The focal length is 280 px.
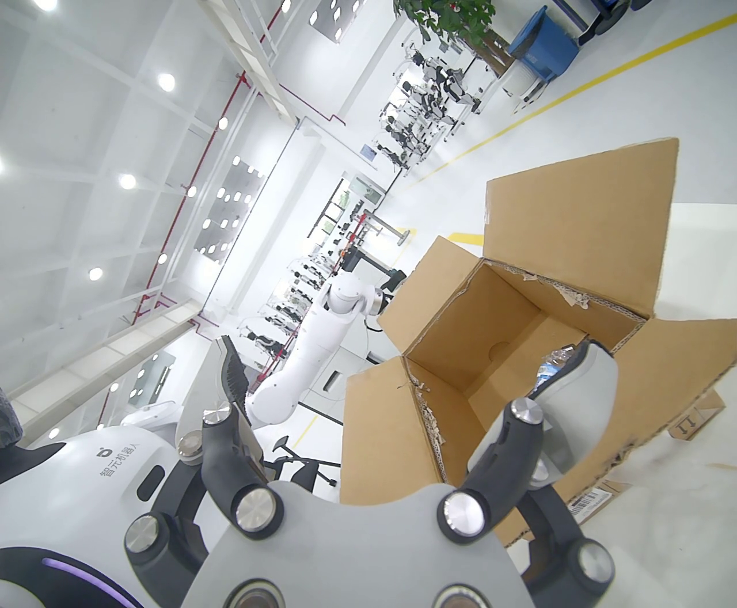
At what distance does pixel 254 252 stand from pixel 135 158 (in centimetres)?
255.1

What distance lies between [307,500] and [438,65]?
5.416 m

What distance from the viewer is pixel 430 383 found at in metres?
0.486

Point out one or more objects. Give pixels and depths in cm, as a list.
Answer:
- box [519,322]: 51.3 cm

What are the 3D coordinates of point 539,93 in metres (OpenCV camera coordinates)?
(1.739, -2.107, 2.624)

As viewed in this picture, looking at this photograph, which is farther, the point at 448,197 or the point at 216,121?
the point at 216,121

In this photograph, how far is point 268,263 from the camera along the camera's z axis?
5913 millimetres

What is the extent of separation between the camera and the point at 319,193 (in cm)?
551.8

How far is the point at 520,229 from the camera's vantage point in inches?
13.75

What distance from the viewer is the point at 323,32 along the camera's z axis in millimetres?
4374

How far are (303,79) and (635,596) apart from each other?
6.378 m

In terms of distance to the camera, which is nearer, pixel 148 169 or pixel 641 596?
pixel 641 596

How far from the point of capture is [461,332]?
1.702 feet

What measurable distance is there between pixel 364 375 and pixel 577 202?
0.415m

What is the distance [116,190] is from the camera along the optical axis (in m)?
3.542

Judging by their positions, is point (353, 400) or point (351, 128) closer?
point (353, 400)

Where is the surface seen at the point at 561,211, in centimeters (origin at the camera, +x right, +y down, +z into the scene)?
(19.4, -9.2, 26.9)

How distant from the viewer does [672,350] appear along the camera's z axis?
169mm
